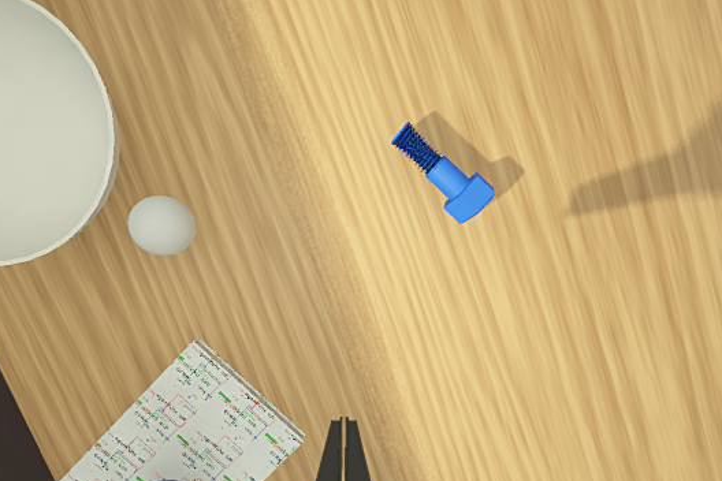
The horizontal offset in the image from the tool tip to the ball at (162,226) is 12.3 cm to the left.
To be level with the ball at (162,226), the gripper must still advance 12.7 cm.
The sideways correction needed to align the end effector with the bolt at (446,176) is 7.2 cm to the right.
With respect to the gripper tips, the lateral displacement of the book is 13.0 cm to the left.
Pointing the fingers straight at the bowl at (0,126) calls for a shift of 26.1 cm to the left and 10.0 cm up.
